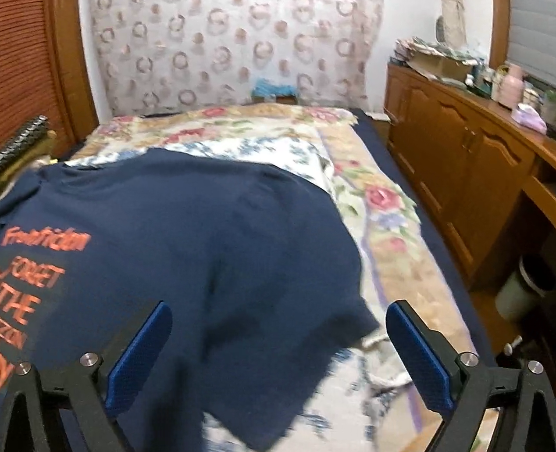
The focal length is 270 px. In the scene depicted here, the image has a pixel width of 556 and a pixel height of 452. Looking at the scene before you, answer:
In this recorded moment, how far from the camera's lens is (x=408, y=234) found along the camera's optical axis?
1.878ft

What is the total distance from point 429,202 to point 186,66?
1862 mm

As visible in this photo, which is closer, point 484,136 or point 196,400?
point 196,400

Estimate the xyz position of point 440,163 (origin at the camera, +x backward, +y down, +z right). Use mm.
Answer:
(-1217, -325, 847)

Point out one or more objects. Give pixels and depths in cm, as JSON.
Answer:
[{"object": "floral bedspread", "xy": [373, 199], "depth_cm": 68.0}]

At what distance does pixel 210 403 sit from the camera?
0.14 m

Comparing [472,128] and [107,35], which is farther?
[107,35]

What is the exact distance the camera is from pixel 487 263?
906mm

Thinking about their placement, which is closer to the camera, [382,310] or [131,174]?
[131,174]

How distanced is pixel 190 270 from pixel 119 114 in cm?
228.6

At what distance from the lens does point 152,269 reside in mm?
204

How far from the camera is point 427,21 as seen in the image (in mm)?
1388

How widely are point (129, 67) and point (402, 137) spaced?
2.09 meters

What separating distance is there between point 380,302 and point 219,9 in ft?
6.52

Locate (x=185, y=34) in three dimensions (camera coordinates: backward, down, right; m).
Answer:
(-1.518, -1.363, -0.656)

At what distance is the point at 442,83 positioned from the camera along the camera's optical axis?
1.11 meters

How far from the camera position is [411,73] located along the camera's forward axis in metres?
1.36

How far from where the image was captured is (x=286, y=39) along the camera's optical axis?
1.58 metres
